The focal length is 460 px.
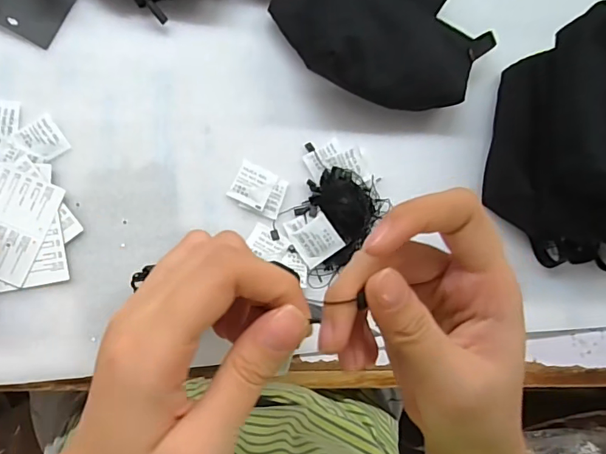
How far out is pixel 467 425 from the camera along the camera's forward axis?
18.1 centimetres

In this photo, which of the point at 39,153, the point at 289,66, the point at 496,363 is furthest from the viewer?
the point at 289,66

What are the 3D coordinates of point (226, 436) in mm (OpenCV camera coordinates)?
(-26, 71, 148)

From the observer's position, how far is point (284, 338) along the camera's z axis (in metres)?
0.15

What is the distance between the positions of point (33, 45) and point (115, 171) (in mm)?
149

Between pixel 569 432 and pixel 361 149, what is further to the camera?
pixel 569 432

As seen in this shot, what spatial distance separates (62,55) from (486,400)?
1.560 feet

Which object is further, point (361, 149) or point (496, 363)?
point (361, 149)

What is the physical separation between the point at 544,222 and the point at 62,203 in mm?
474

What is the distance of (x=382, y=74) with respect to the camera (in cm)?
45.4

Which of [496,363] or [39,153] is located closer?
[496,363]

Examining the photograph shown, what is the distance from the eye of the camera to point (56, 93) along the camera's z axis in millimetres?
440

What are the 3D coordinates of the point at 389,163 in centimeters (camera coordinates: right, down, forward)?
(8.8, -6.5, 50.1)

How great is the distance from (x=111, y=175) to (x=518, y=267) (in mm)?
440

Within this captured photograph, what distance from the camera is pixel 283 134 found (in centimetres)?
48.2

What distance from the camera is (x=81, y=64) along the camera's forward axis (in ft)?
1.48

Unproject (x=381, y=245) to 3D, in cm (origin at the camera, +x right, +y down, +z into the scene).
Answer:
(2.7, 0.7, 16.4)

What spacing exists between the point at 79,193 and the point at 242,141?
0.17 m

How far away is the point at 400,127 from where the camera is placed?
0.52 m

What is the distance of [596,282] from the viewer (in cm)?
51.9

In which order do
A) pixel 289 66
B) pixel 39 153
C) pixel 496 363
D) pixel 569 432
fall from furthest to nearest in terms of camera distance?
pixel 569 432 → pixel 289 66 → pixel 39 153 → pixel 496 363

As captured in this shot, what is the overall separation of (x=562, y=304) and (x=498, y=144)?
185mm

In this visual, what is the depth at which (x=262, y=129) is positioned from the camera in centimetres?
47.9
